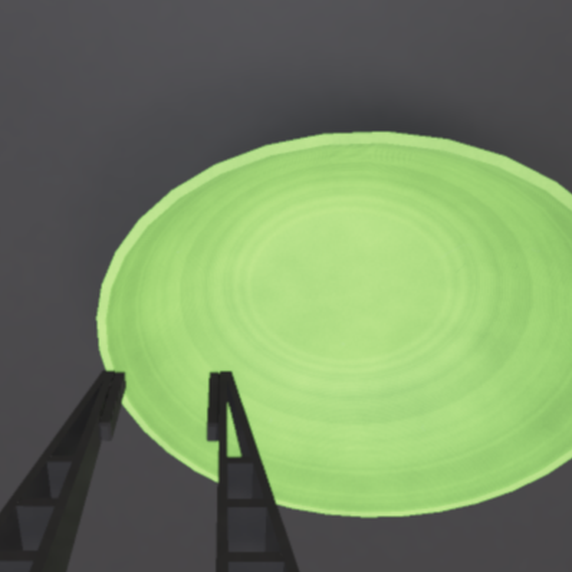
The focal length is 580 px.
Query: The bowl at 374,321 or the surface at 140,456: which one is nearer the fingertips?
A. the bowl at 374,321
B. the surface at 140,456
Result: A
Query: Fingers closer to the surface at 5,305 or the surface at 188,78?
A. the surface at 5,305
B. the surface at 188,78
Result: B
